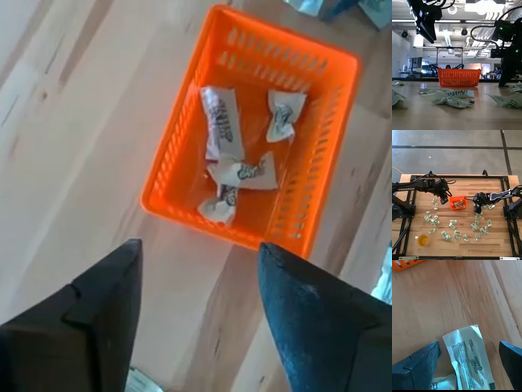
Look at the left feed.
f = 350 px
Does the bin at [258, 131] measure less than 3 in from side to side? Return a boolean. false
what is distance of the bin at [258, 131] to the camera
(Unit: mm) 290 mm
